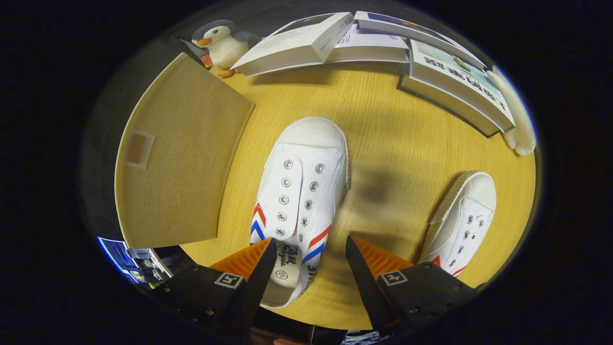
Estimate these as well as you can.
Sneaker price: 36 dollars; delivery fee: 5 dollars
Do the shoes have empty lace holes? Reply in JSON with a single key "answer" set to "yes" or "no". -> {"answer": "yes"}
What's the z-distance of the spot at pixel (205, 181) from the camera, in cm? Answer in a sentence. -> Relative to the camera, the spot at pixel (205, 181) sits at a depth of 18.2 cm.
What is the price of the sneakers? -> 36 dollars
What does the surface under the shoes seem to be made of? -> It seems to be made of wood or a wood-look material.
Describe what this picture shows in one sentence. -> A fisheye view shows a gripper with orange and black fingers over a wooden surface with two white sneakers, some books and a bird-shaped toy around the edge.
